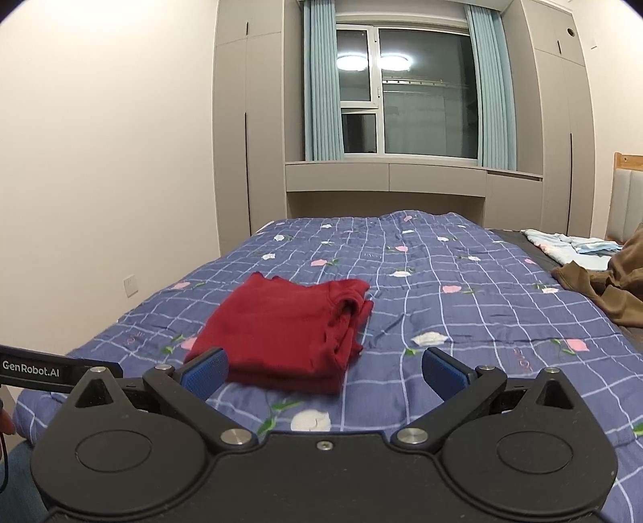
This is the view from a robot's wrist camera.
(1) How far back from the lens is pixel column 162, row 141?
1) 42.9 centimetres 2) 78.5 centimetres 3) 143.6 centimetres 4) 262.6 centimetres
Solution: 3
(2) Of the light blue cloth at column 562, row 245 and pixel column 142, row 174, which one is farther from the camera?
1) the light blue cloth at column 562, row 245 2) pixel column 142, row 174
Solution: 2
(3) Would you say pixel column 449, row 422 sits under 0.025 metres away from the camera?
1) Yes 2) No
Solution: 2
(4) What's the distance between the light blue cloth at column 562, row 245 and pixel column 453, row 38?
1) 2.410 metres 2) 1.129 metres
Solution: 1
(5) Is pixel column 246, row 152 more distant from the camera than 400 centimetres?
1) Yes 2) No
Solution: 2
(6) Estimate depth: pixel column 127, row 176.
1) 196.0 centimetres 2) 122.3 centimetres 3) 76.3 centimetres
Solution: 2
